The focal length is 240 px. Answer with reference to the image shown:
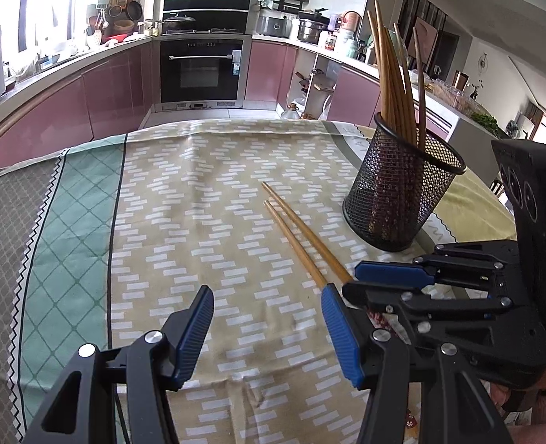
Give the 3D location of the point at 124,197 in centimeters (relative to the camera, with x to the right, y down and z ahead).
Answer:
(-13.7, -2.4, 19.2)

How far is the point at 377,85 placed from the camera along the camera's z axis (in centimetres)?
89.3

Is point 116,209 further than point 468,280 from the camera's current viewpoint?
Yes

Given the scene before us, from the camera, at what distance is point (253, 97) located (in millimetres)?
2204

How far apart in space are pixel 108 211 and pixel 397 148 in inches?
9.40

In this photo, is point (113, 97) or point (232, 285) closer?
point (232, 285)

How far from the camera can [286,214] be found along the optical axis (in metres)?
0.210

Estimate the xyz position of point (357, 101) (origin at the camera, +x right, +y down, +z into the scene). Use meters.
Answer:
(0.433, -0.619, 1.075)

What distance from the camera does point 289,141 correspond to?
30.1cm

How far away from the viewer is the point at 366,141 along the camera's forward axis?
345mm

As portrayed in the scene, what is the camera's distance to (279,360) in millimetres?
124

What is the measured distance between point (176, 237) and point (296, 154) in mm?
180

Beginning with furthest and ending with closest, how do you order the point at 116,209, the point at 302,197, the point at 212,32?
the point at 212,32
the point at 302,197
the point at 116,209

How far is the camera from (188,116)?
78.30 inches

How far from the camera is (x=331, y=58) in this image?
124.0cm

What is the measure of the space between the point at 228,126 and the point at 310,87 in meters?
1.607

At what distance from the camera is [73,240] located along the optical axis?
0.148 m

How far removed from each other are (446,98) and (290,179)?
3.262 feet

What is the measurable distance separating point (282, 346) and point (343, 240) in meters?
0.107

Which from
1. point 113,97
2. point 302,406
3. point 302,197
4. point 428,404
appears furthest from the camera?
point 113,97

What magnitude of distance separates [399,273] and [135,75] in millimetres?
1932

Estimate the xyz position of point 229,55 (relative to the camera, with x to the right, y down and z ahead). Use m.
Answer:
(-0.384, -1.528, 1.802)
